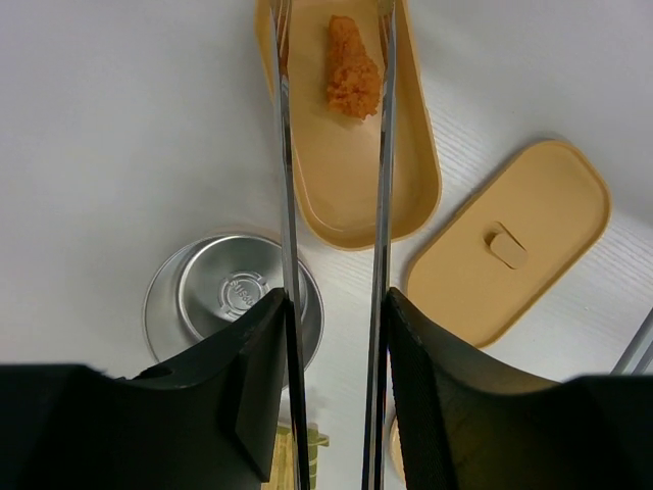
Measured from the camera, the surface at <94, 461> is 1.5 inches away.
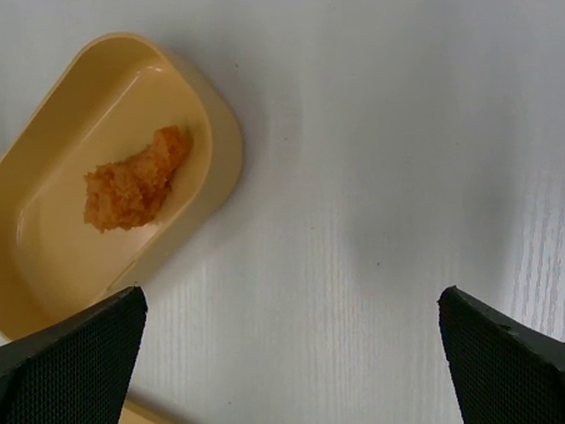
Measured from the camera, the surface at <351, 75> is 9.8 inches away.
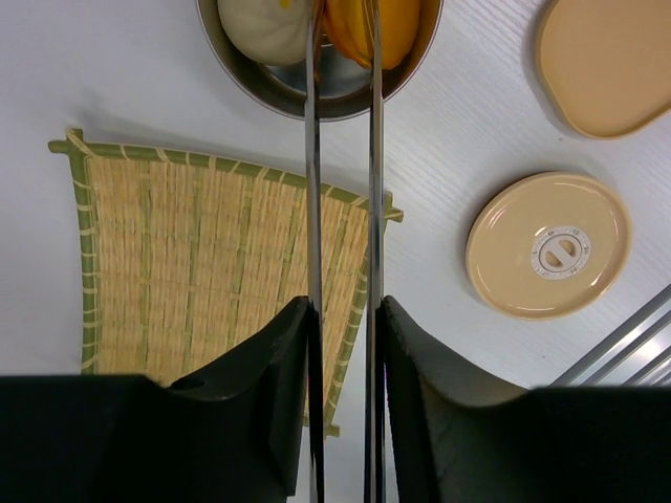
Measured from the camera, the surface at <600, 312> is 13.1 inches away.
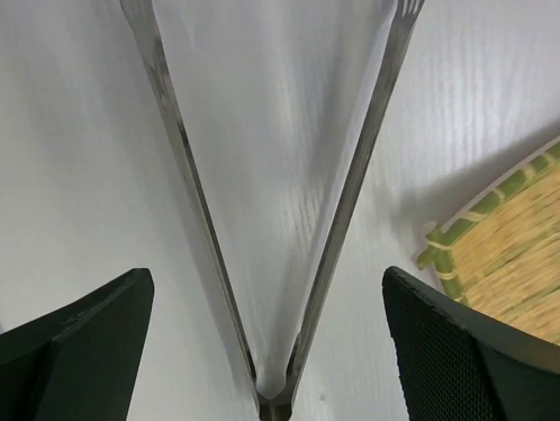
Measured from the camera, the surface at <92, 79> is 7.6 inches away.
